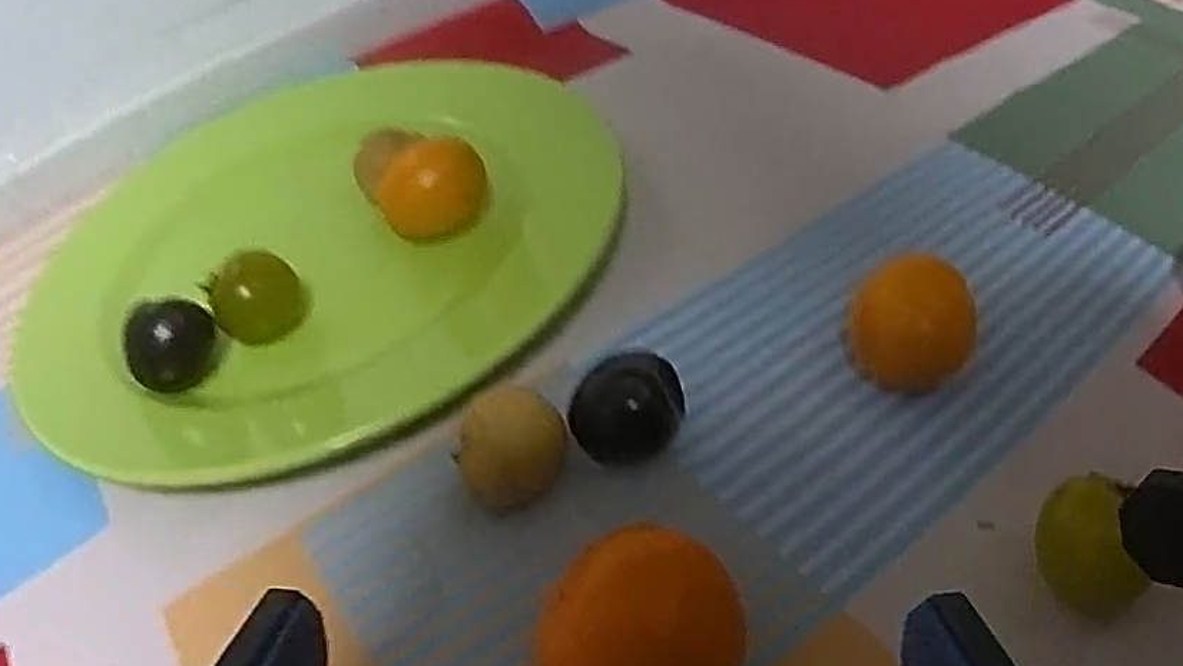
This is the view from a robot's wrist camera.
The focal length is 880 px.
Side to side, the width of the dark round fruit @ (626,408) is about 27 millimeters.
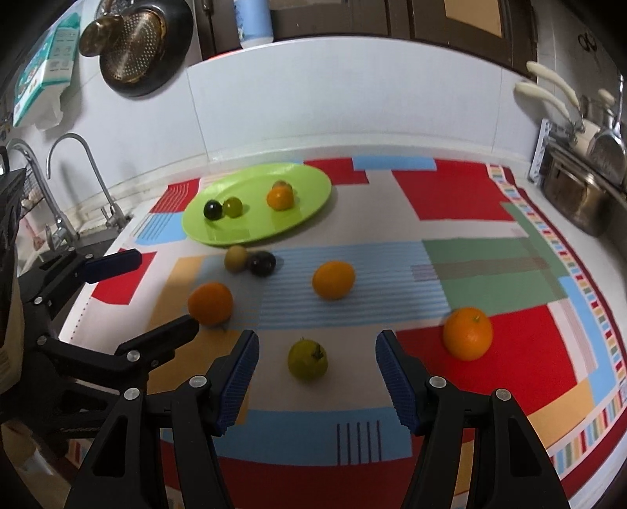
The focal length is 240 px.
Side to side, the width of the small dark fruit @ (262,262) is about 27 millimeters.
